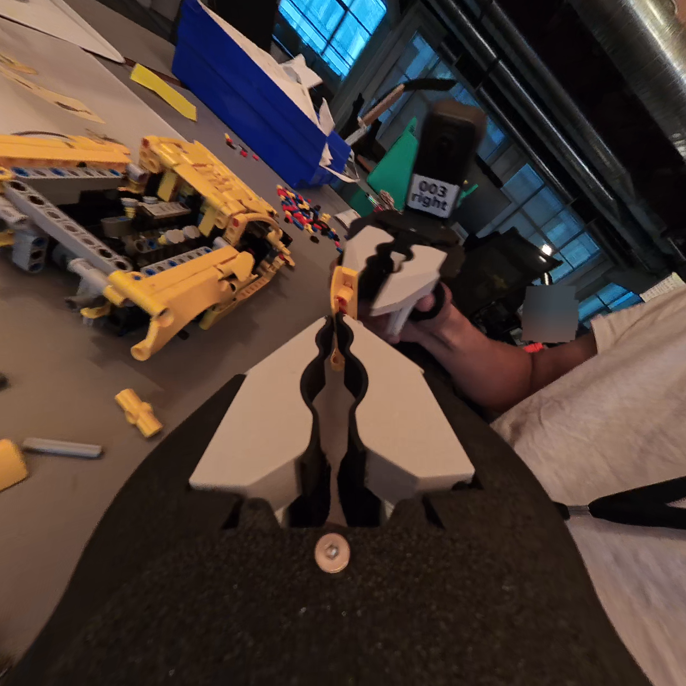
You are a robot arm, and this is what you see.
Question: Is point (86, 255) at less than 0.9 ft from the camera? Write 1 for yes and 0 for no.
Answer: 1

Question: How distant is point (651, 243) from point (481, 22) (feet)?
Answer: 13.9 ft.

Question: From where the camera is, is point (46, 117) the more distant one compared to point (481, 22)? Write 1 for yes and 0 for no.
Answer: 0

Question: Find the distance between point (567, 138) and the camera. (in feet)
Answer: 14.8 ft.

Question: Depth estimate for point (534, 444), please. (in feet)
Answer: 1.0 ft.

